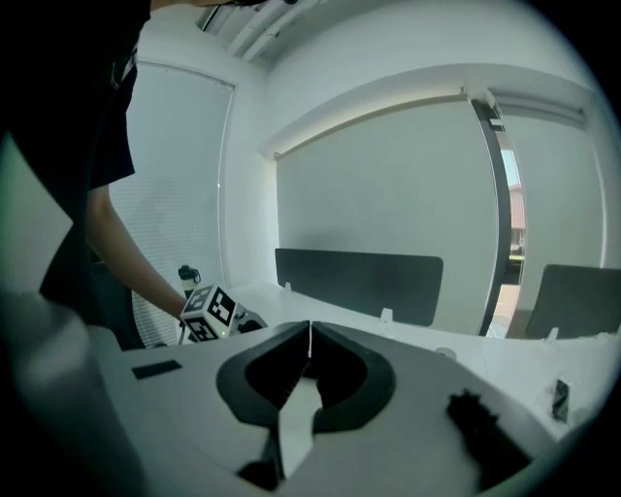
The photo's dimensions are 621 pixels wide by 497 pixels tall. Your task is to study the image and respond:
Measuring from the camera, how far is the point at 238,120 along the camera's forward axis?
800mm

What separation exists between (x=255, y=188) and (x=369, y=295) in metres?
0.954

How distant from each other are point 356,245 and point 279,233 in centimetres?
58.4

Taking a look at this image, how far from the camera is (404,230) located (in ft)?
1.695

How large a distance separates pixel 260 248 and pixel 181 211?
21.51 inches

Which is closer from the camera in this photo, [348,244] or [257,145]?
[348,244]

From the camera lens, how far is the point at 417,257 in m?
0.398

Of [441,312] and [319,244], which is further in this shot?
[319,244]

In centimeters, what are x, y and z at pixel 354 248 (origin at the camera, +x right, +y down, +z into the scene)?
(20.4, 1.0, 67.6)

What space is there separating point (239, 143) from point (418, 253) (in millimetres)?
1227

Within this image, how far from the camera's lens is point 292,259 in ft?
2.481

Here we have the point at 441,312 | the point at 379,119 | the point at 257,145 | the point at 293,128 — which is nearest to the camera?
the point at 441,312

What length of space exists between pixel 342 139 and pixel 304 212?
458 mm

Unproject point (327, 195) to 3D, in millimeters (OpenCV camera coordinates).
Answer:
(85, -273, 752)

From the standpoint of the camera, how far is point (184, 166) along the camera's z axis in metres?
0.633

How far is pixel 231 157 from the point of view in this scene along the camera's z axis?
816 millimetres

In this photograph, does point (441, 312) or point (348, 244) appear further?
point (348, 244)

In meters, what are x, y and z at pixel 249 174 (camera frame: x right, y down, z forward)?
(-0.428, -0.506, 0.917)

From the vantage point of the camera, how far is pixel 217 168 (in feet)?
2.553

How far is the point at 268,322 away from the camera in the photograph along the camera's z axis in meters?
0.511

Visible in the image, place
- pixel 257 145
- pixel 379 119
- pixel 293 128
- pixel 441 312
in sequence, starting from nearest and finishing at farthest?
1. pixel 441 312
2. pixel 379 119
3. pixel 293 128
4. pixel 257 145

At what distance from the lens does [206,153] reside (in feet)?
2.336

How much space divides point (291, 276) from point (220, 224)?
54.5 cm
